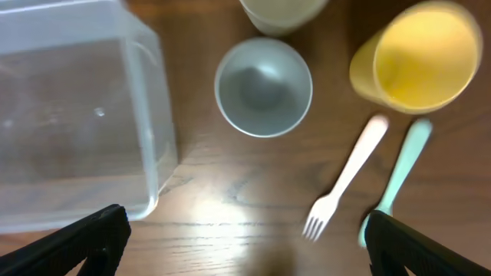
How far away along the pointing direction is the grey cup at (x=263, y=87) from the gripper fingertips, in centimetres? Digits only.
20.1

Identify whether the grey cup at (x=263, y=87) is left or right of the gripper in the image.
right

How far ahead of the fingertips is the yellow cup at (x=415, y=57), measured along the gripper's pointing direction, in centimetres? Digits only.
17.2

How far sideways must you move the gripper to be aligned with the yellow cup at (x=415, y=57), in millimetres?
right by 161

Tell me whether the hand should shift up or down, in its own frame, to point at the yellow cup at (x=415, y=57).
up

